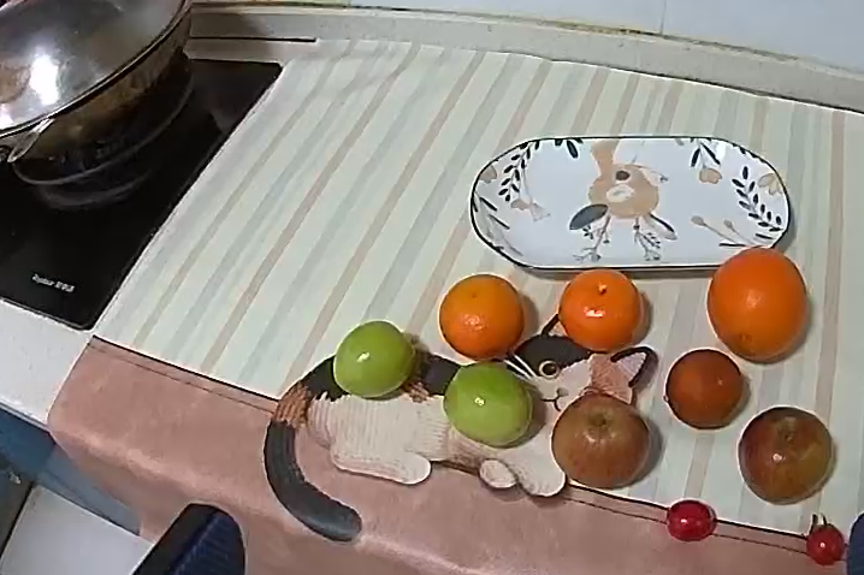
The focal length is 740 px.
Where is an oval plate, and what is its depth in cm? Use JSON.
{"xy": [654, 201], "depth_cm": 65.9}
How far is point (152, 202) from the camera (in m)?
0.701
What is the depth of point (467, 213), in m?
0.670
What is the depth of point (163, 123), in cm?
70.2
